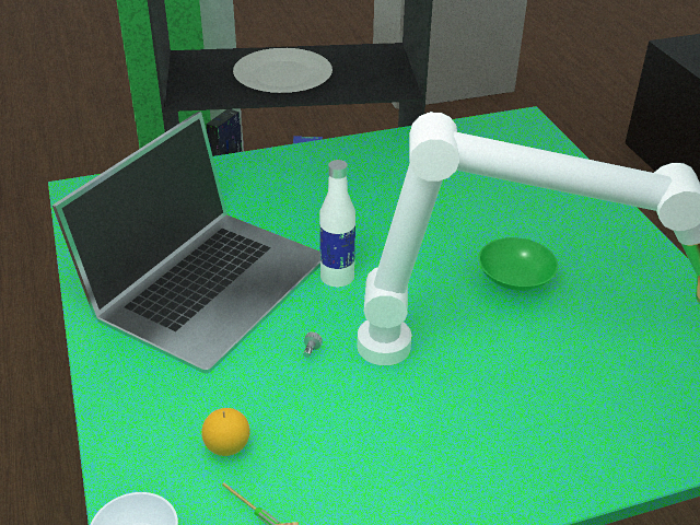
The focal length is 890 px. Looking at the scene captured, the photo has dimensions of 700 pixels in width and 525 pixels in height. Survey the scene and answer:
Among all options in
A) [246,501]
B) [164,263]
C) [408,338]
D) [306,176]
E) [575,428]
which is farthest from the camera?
[306,176]

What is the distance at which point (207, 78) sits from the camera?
2091mm

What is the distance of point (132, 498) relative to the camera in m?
1.17

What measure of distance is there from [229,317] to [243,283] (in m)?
0.09

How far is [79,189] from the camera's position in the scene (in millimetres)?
1393

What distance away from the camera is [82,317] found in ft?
4.88

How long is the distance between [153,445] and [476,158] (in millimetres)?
607

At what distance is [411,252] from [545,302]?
0.36 metres

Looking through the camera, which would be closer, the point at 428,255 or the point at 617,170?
the point at 617,170

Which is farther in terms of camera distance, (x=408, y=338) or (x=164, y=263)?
(x=164, y=263)

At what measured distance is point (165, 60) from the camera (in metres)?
2.06

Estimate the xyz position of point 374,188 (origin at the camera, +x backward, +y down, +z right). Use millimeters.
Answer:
(-1800, -149, 50)

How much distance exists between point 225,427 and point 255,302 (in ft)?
1.04

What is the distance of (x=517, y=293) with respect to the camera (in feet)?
5.08

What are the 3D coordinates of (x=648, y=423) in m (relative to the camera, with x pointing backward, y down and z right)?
(-1.320, 0.239, 0.442)

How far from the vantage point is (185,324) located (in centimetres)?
146.1

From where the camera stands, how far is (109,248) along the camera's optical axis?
1467mm
